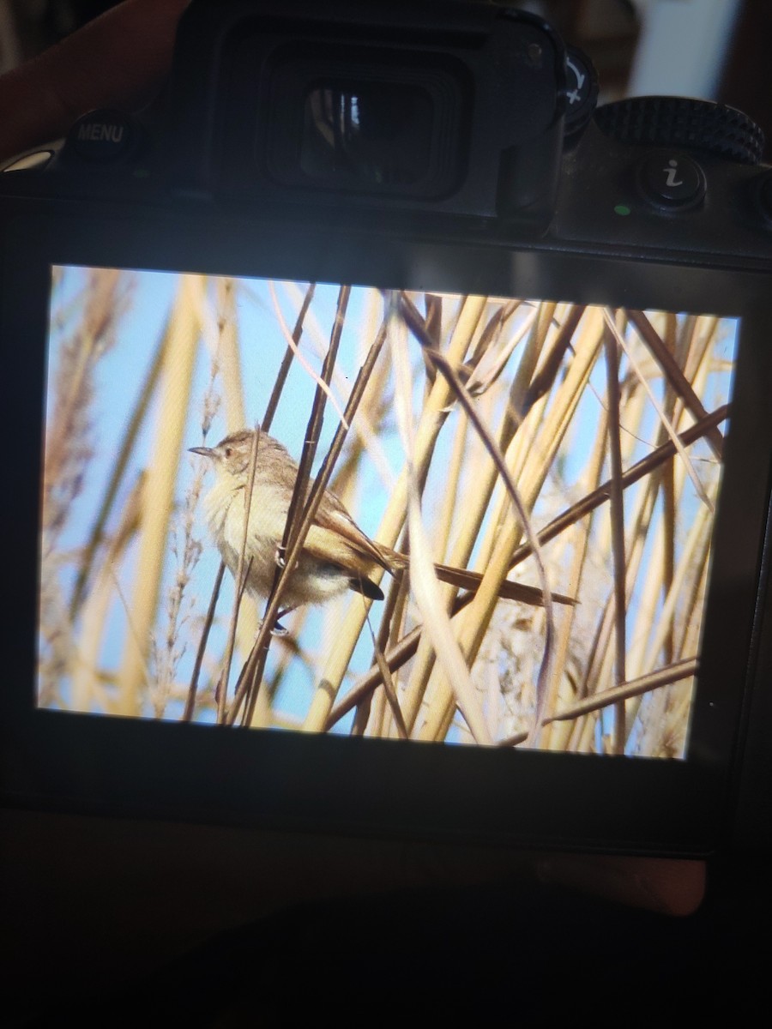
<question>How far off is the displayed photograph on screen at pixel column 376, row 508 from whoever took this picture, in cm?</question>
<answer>8.5 cm.</answer>
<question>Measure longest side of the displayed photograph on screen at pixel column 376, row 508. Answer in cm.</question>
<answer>6.4 cm.</answer>
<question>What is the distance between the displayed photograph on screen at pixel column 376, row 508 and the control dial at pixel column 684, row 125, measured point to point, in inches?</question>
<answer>1.9 in.</answer>
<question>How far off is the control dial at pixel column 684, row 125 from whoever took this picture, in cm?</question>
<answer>8.6 cm.</answer>
